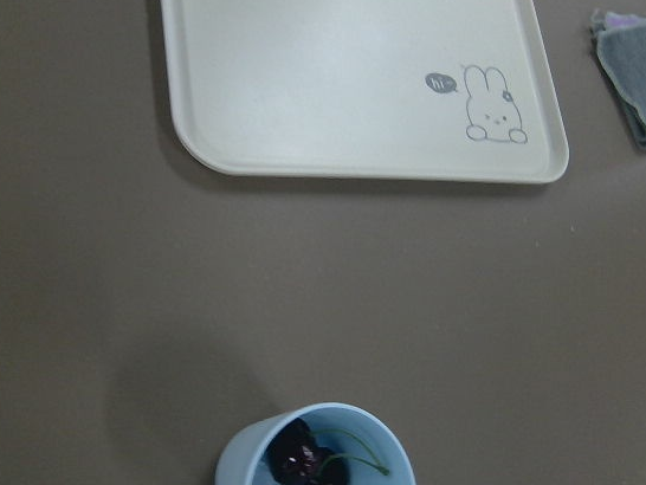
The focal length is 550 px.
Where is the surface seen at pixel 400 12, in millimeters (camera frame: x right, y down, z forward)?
(57, -170, 413)

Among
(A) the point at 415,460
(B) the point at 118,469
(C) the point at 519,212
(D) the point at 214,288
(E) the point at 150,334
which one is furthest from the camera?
(C) the point at 519,212

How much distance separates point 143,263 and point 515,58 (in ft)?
1.12

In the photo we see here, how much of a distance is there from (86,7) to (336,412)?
0.26m

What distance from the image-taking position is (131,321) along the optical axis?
278 millimetres

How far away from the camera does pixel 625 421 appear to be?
0.41 metres

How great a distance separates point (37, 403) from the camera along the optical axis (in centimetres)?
25.0

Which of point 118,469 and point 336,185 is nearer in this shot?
point 118,469

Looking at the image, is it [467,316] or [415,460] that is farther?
[467,316]

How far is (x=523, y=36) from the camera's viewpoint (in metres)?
0.47

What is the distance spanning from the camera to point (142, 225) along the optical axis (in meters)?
0.29

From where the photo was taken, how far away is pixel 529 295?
0.40 metres

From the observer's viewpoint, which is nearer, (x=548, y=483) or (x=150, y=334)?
(x=150, y=334)

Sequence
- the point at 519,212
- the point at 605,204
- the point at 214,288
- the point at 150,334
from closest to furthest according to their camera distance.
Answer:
1. the point at 150,334
2. the point at 214,288
3. the point at 519,212
4. the point at 605,204

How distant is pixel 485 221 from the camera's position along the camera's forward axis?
1.304 feet

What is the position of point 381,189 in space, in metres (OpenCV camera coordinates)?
(0.039, -0.035, 0.366)

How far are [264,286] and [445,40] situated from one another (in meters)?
0.25

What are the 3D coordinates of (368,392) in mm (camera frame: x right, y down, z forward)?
(27, 88, 325)

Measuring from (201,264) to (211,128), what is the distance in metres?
0.08

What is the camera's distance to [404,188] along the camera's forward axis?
0.37 meters

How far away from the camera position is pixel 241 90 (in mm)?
338

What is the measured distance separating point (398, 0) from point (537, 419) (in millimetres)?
315

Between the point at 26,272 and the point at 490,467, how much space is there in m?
0.29
